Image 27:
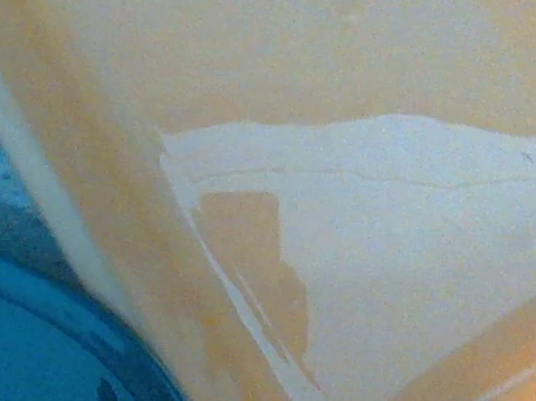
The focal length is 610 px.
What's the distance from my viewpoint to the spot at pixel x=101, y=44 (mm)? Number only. 146
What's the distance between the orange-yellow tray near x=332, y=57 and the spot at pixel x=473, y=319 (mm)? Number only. 75
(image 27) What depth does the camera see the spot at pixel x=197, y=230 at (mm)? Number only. 147
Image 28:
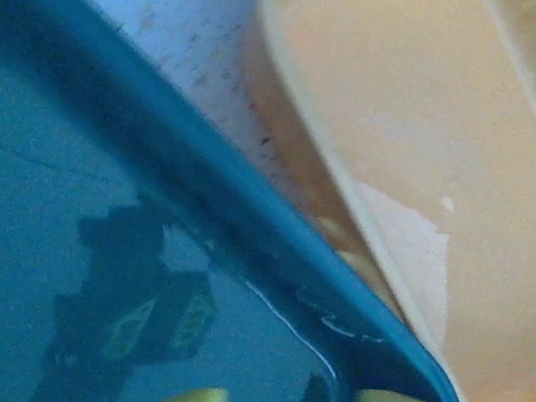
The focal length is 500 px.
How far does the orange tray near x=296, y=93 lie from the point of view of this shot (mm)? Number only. 142
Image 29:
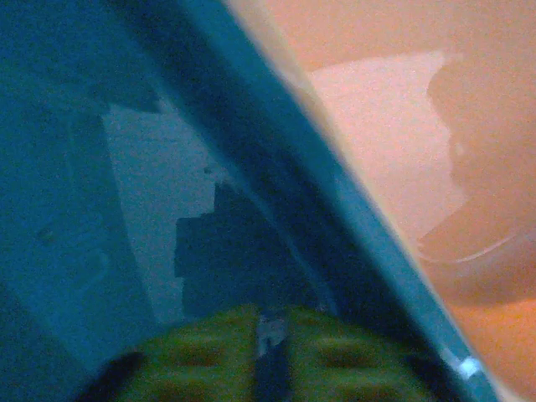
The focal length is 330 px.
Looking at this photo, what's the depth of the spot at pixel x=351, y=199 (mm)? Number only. 52
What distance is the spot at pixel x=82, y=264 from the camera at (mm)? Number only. 106
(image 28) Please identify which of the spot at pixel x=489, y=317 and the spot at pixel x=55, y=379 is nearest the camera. spot at pixel x=55, y=379
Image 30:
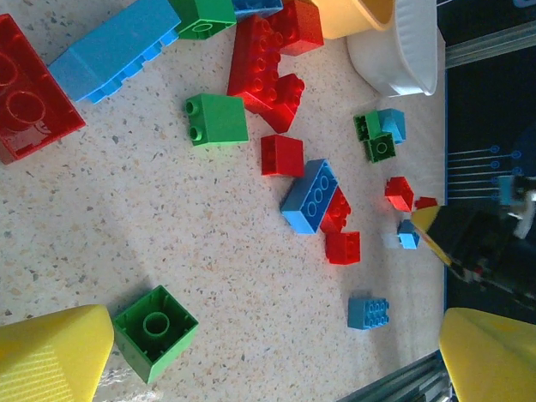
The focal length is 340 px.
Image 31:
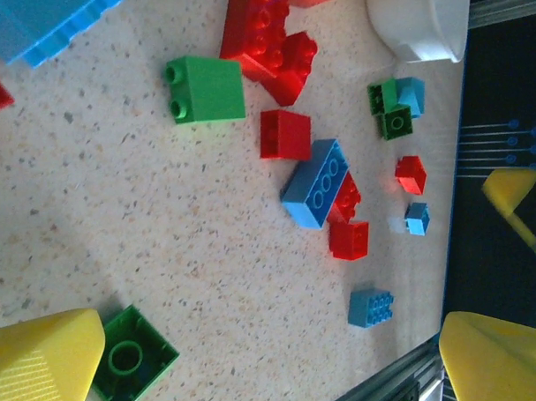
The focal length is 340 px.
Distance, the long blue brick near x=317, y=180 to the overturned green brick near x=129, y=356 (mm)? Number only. 164
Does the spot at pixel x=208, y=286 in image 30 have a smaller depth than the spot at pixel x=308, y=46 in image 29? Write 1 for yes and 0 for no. 0
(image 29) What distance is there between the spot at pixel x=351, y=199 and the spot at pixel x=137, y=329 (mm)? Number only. 96
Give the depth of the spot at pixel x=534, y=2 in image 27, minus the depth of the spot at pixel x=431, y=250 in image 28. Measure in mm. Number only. -65
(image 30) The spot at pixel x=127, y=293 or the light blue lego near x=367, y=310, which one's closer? spot at pixel x=127, y=293
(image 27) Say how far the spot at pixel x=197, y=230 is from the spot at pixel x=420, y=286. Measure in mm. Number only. 58
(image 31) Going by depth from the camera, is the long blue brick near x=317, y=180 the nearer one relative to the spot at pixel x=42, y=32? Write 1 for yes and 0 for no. 0
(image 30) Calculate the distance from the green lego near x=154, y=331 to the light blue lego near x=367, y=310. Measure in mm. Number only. 256
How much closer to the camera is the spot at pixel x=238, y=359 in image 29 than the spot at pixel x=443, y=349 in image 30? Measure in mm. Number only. 27
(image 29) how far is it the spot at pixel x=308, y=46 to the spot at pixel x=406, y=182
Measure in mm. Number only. 62
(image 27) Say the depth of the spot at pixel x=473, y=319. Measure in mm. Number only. 156
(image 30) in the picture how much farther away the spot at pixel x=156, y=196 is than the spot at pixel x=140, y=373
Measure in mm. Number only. 28
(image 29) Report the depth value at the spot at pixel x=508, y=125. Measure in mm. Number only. 122
